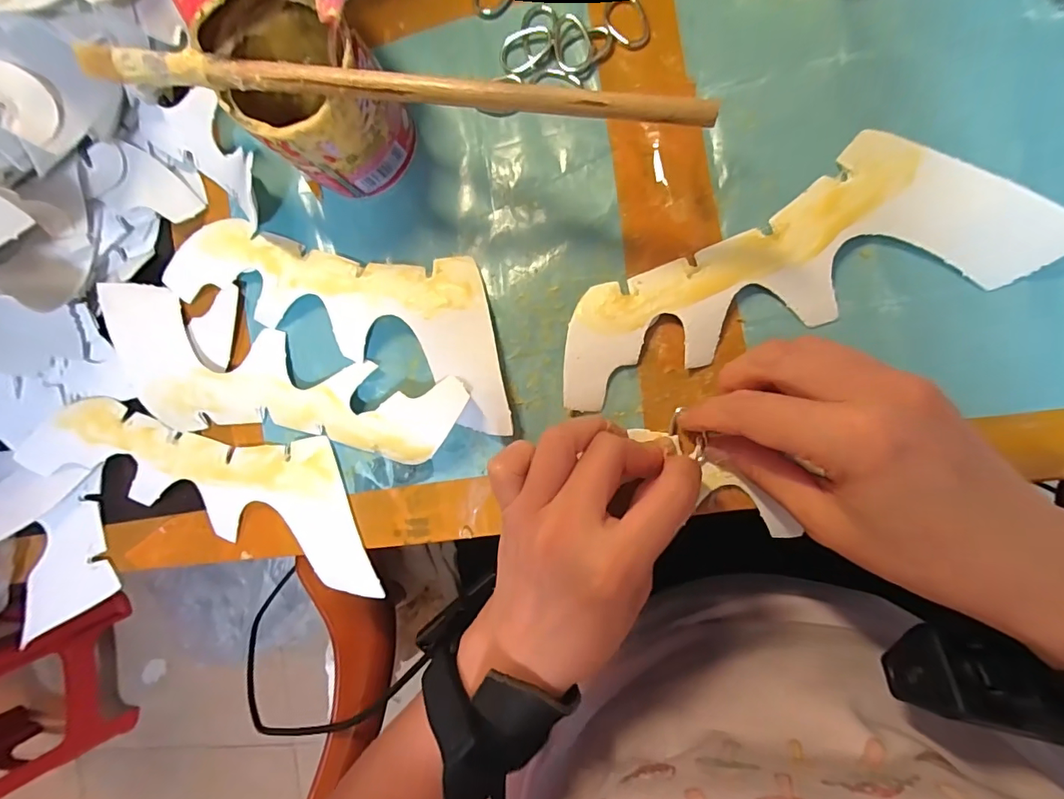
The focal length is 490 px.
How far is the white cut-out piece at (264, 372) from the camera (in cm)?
27.2
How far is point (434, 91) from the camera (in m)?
0.184
